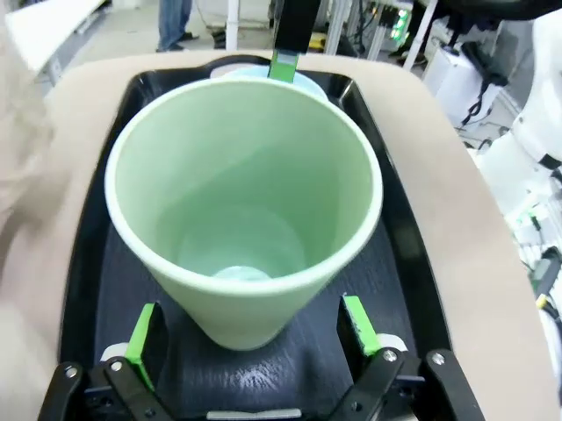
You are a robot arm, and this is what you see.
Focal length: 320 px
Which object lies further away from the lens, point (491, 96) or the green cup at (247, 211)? point (491, 96)
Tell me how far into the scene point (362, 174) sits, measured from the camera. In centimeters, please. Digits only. 10.9
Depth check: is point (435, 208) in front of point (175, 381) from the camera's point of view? no
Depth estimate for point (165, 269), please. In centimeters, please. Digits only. 7.5
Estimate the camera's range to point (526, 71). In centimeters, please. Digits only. 225.0
